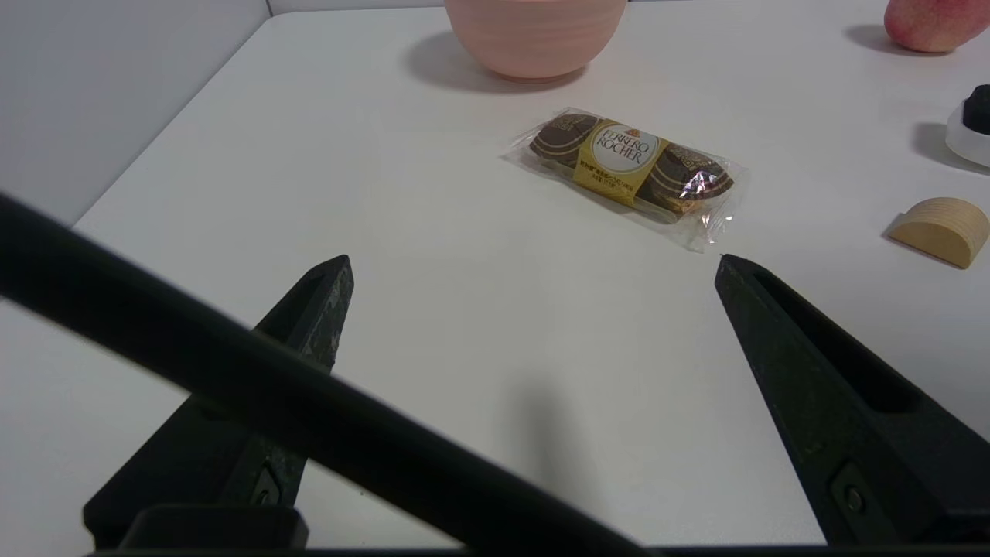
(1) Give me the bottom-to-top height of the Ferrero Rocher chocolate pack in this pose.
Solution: ~3.2 cm
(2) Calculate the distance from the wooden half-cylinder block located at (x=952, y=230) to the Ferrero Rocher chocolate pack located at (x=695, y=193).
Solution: ~11.8 cm
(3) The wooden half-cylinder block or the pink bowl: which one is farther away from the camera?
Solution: the pink bowl
